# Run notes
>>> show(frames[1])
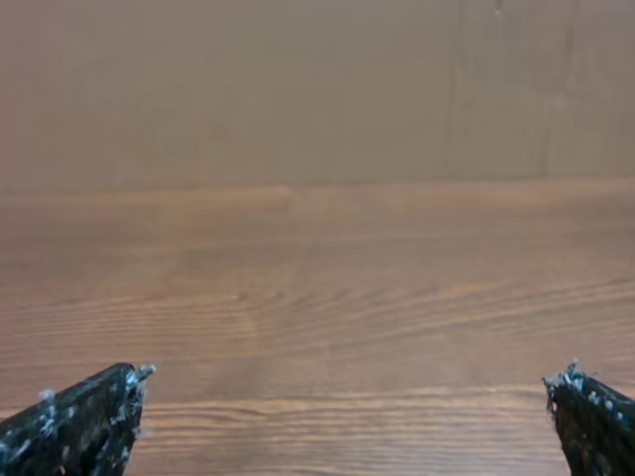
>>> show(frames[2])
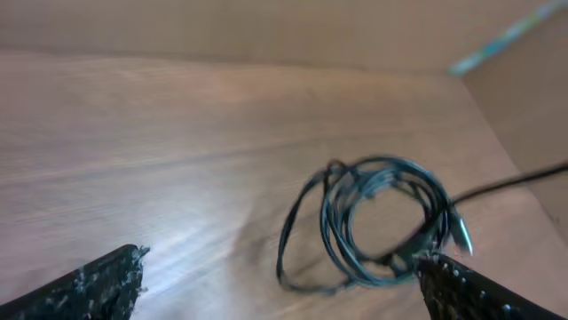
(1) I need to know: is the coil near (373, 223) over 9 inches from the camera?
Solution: Yes
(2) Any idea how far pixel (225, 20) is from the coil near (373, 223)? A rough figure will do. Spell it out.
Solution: Fifteen inches
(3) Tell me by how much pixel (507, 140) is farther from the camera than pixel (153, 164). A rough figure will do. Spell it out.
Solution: Eighteen inches
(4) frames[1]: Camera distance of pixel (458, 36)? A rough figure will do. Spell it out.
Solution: Twenty-one inches
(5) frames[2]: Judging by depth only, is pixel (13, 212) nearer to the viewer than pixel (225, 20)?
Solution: Yes
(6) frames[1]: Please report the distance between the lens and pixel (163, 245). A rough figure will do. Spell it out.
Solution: Twenty inches
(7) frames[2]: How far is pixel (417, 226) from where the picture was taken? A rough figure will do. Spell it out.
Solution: Twenty inches
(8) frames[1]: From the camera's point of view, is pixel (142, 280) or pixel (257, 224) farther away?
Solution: Pixel (257, 224)
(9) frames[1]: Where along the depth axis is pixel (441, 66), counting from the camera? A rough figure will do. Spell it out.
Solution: Twenty-one inches
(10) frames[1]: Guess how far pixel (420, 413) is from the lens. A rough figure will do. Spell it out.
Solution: Eleven inches
